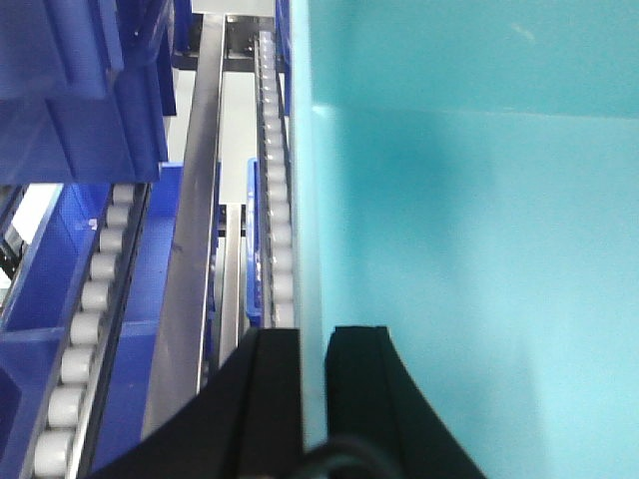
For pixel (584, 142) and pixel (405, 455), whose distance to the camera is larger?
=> pixel (584, 142)
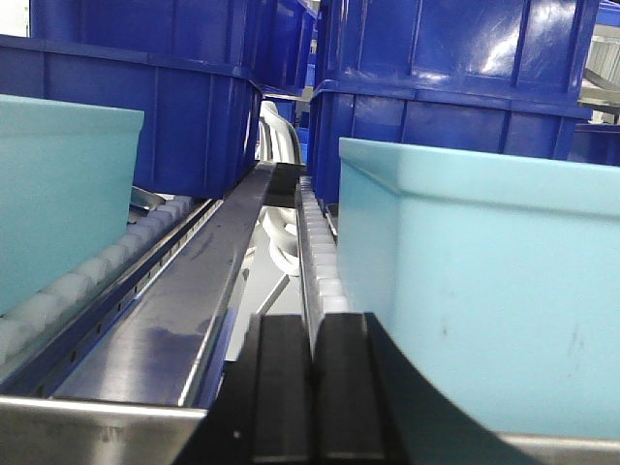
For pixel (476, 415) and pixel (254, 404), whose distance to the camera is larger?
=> pixel (476, 415)
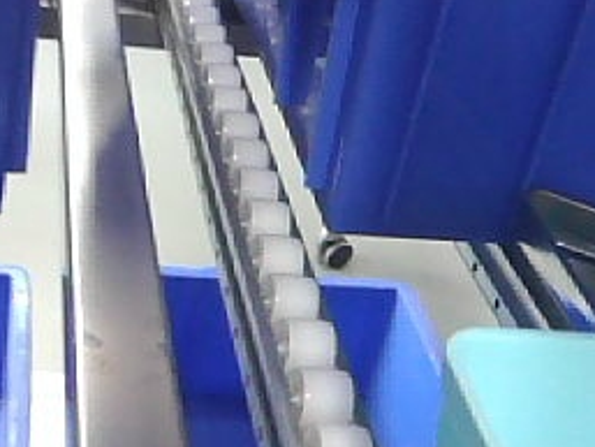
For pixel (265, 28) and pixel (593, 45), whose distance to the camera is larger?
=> pixel (265, 28)
